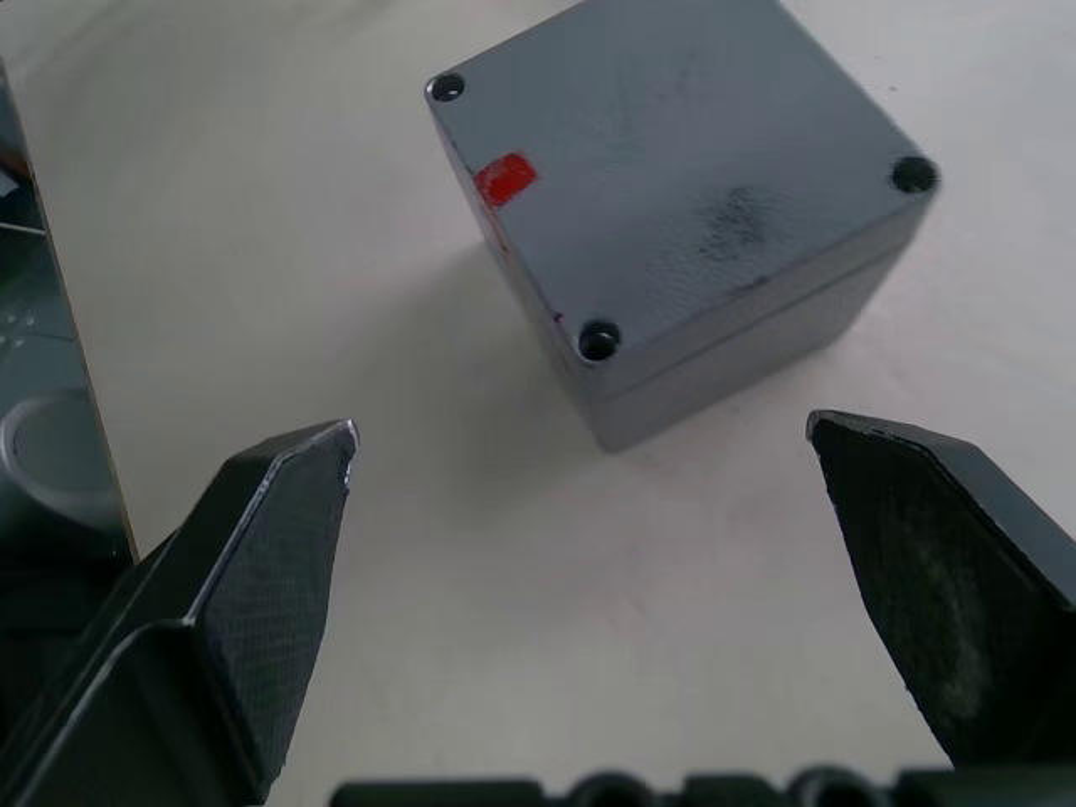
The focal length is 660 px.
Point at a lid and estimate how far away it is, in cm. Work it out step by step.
Pixel: (673, 153)
Opposite edges: (506, 246), (841, 72)
Size in the image = sqrt((841 - 506)^2 + (246 - 72)^2) = 377 px
Real size ≈ 6.6 cm
Distance = focal length * real size / size in the image = 660 * 6.6 / 377 = 11.6 cm
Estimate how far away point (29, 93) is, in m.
0.253
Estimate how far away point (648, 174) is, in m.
0.115
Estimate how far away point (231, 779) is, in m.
0.065
